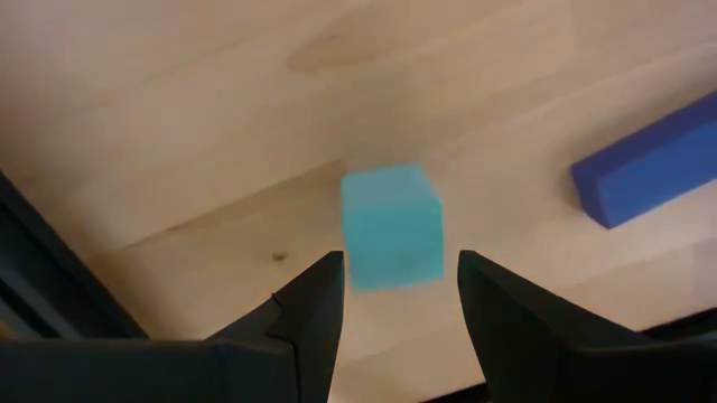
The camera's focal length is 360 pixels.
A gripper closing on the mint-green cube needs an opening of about 1.3 in.
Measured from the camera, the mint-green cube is 4.7 in away.
